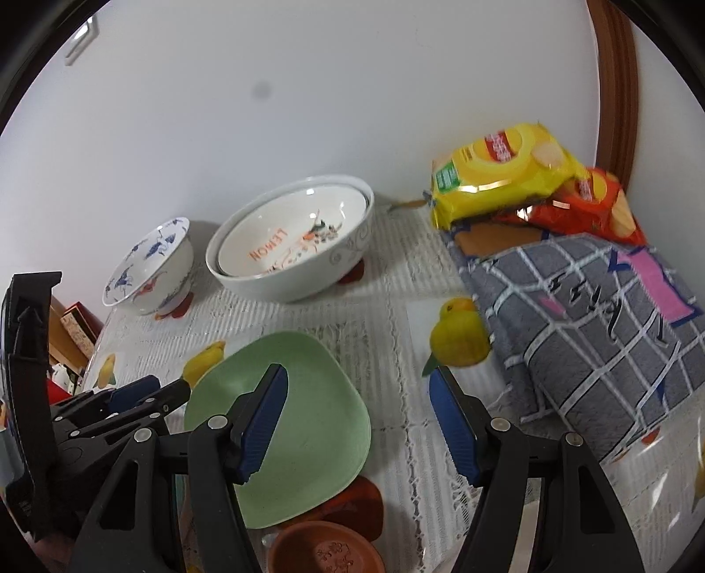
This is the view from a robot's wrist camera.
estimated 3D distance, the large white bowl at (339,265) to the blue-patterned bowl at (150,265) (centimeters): 36.2
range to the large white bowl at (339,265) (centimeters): 23.5
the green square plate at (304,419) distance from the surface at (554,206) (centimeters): 32.5
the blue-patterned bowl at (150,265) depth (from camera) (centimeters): 36.1
